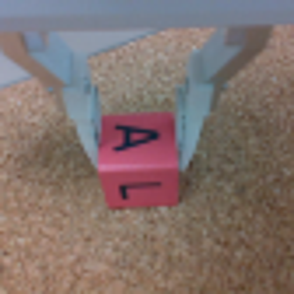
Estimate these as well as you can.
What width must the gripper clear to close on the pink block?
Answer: 3.6 centimetres
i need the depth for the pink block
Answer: 16.9 centimetres
